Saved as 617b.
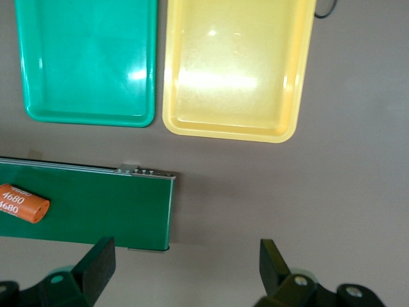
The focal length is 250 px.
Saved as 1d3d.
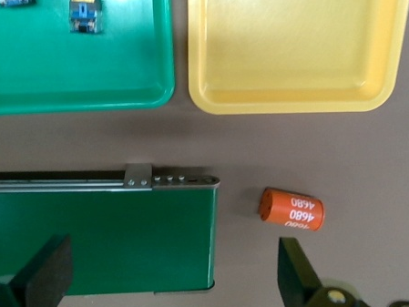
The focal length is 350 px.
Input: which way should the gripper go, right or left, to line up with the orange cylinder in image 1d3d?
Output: Right.
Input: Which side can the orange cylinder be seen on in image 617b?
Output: Left.
